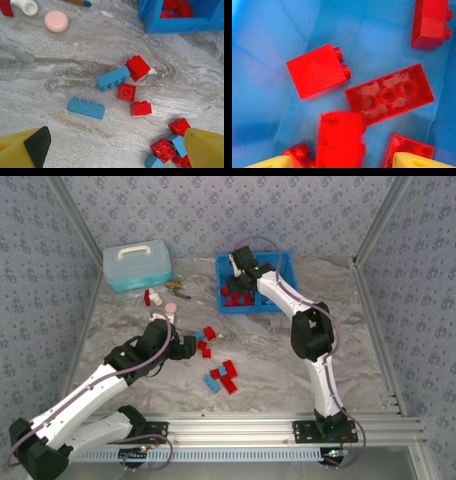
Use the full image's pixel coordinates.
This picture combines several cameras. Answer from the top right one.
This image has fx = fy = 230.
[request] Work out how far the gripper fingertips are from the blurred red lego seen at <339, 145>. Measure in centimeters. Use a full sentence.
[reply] Right now, the blurred red lego seen at <339, 145> is 5 cm from the gripper tips.
